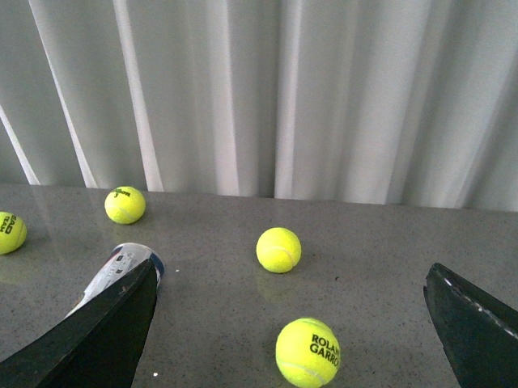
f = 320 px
the can at [128, 255] distance (gripper tips) ... 364 mm
the ball at [306, 347] lateral offset from jaws ... Right: 38 mm
wrist-cam vertical offset from the tool axis to the ball at [306, 347] ... Down: 219 mm
forward distance from the gripper tips along the tool axis to the ball at [306, 347] ... 126 mm
